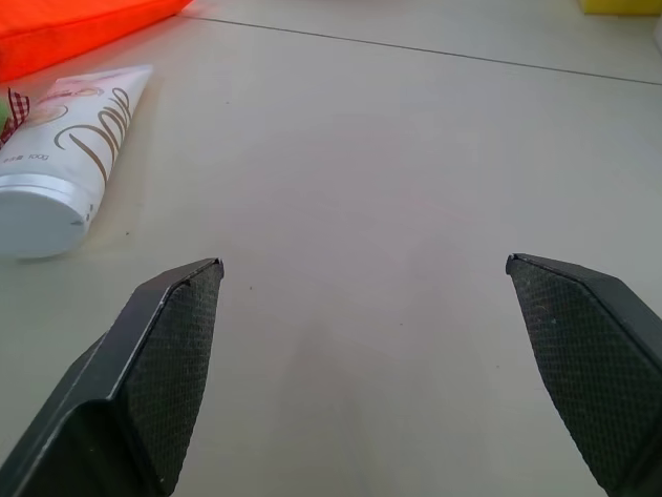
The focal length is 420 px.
the point at <277, 392> camera range	114 mm
camera depth of the point at <108, 216>	174 mm
the point at <511, 466> z distance from camera	94 mm
the point at <124, 237> distance to camera	164 mm
sensor-to-point at <342, 452> distance	105 mm
the point at <89, 122> depth value	188 mm
the point at <277, 392> → the point at <127, 146> length	161 mm
Euclidean distance the point at <342, 452> to the point at <108, 216>	136 mm
